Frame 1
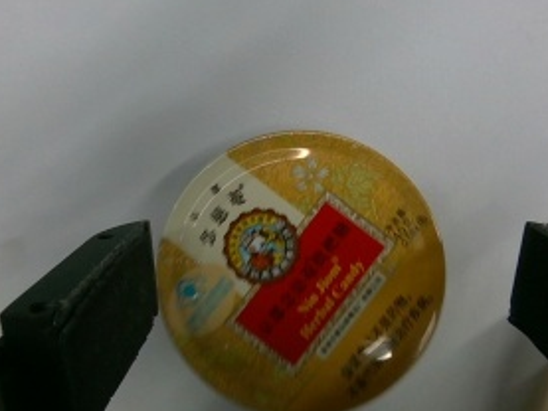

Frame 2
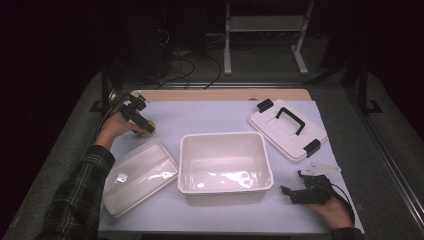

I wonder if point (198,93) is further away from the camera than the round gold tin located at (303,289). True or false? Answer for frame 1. true
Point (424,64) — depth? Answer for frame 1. 12.4 centimeters
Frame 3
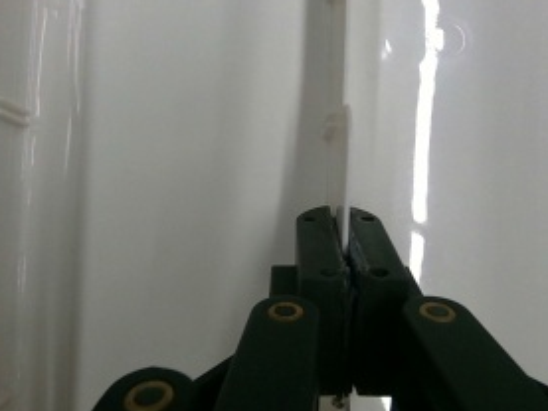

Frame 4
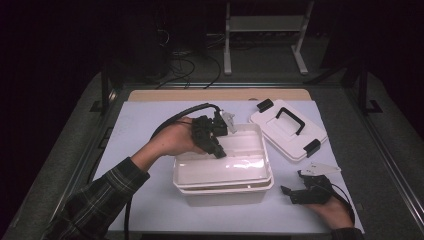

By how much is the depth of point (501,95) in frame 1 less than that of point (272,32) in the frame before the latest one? 5.5 centimeters
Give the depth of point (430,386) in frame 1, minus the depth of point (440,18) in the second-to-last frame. -5.6 centimeters
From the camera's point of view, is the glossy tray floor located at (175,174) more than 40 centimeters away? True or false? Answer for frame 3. false
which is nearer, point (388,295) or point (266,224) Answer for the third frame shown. point (388,295)
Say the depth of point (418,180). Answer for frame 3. 17.4 centimeters
